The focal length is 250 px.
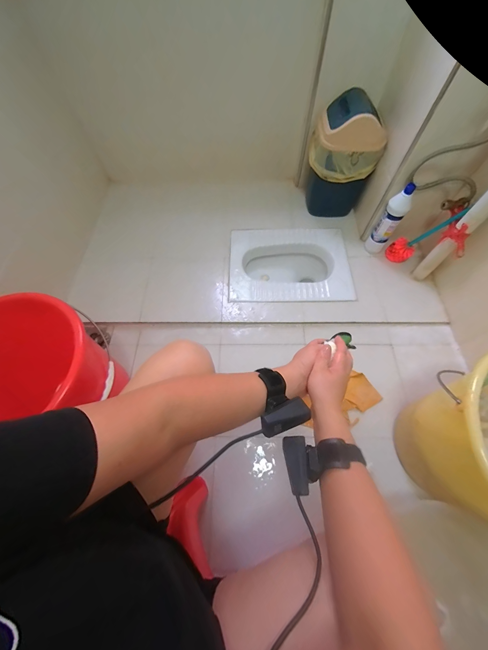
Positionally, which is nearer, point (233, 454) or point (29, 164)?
point (29, 164)

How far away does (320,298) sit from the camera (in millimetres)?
933

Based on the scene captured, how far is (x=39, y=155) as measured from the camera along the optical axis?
1.076ft

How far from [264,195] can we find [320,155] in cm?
24.0

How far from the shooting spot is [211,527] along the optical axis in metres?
0.656

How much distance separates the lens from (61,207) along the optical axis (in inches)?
19.27

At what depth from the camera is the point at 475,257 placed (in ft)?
2.550

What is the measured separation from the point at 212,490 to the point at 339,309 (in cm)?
72.4

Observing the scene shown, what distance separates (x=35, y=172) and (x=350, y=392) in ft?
2.886

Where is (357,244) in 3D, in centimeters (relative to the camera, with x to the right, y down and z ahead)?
(48.0, -34.3, 104.4)

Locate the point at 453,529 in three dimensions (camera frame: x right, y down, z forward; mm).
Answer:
(511, 499, 601)

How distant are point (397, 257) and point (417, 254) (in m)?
0.111

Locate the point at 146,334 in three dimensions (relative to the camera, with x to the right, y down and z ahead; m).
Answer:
(-0.364, 0.037, 0.914)

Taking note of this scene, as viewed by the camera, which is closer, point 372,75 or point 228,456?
point 228,456

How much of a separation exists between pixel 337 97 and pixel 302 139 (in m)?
0.180

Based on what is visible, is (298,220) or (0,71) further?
(298,220)

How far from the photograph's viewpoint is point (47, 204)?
1.520ft

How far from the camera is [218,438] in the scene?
74.5cm

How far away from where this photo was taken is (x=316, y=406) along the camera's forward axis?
0.365 metres

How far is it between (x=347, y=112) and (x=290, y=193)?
0.302 m

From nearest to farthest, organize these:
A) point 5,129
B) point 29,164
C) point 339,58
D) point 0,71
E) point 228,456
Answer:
point 0,71, point 5,129, point 29,164, point 228,456, point 339,58

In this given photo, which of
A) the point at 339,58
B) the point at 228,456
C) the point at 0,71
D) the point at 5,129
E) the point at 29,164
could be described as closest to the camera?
the point at 0,71

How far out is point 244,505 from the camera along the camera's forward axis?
676 mm
